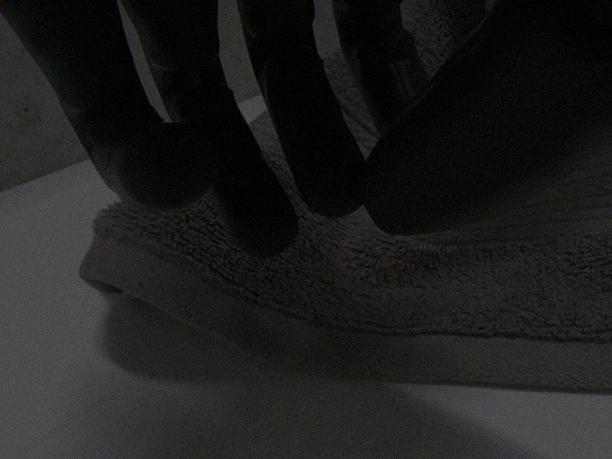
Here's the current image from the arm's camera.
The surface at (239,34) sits 83.9 centimetres from the camera.
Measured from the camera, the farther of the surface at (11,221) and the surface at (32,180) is the surface at (32,180).
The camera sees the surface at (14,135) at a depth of 65.0 centimetres.
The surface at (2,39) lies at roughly 63.3 centimetres from the camera.
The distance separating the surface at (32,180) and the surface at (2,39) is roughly 15.9 centimetres.
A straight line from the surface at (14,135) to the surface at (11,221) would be 19.2 centimetres long.
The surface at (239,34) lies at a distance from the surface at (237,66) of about 4.8 centimetres.
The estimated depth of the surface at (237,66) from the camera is 84.5 centimetres.
